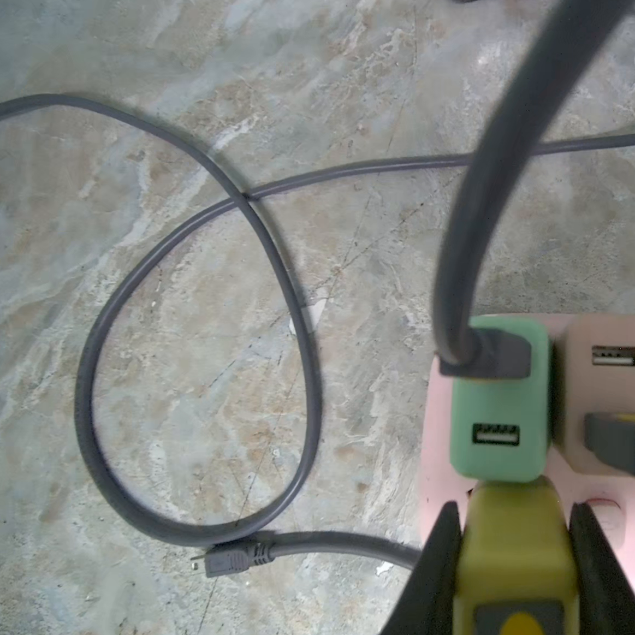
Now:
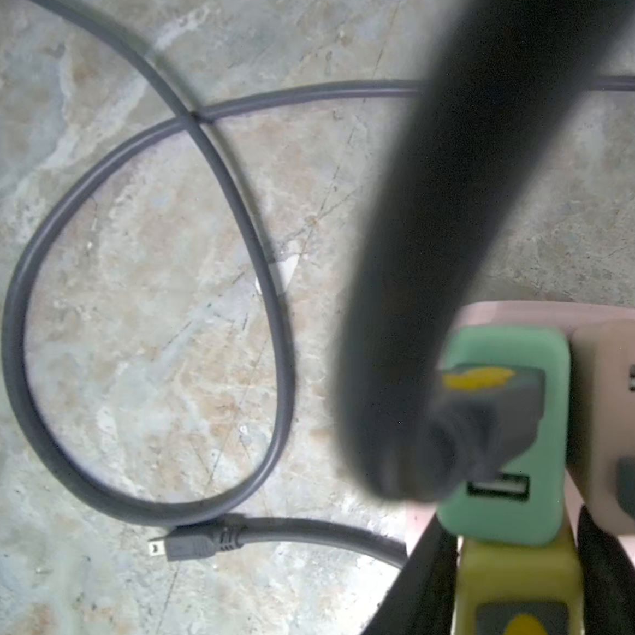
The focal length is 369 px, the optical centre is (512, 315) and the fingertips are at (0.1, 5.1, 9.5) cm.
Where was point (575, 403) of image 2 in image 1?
[556, 389]
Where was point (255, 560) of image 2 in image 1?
[284, 574]
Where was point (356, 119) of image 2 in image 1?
[372, 189]
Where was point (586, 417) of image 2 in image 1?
[562, 396]
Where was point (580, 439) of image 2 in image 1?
[559, 415]
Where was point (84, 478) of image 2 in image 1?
[135, 506]
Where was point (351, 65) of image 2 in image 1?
[368, 149]
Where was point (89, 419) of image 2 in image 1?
[143, 452]
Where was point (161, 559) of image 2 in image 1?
[200, 578]
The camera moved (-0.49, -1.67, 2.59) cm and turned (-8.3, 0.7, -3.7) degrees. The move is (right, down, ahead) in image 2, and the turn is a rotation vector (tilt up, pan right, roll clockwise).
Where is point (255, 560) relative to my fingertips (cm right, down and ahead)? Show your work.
In image 1: (284, 574)
Lens distortion: small
With the camera's turn undone = (284, 574) rotated by (8.3, -0.7, 3.7) degrees = (283, 489)
Shift in y = 489 - 560 = -71 px
Pixels from centre = 489 - 315 = 174 px
Depth = (focal length * move down - pixels from centre * move ahead) / shift = (369 * (-1.67) - 174 * 2.59) / (-71) = (-616.23 - 450.66) / (-71) = -1066.89 / (-71) = 15.0 cm
Right of the camera: about -10.5 cm
Down from the camera: about 9.3 cm
Offset = (right, down, depth) - fingertips = (-10.5, 9.3, 15.0) - (0.1, 5.1, 9.5) = (-10.6, 4.2, 5.5) cm
Would the fingertips close on that exact spot? no
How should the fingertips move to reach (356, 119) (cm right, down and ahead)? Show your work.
In image 1: (372, 189)
Lens distortion: small
With the camera's turn undone = (372, 189) rotated by (8.3, -0.7, 3.7) degrees = (368, 115)
Shift in x = 368 - 356 = 12 px
Pixels from centre = 368 - 512 = -144 px
Depth = (focal length * move right - pixels from centre * move ahead) / shift = (369 * (-0.49) - (-144) * 2.59) / 12 = (-180.81 - (-372.96)) / 12 = 192.15 / 12 = 16.0 cm
Right of the camera: about -6.8 cm
Down from the camera: about -8.0 cm
Offset = (right, down, depth) - fingertips = (-6.8, -8.0, 16.0) - (0.1, 5.1, 9.5) = (-6.9, -13.1, 6.5) cm
Would the fingertips close on that exact spot? no
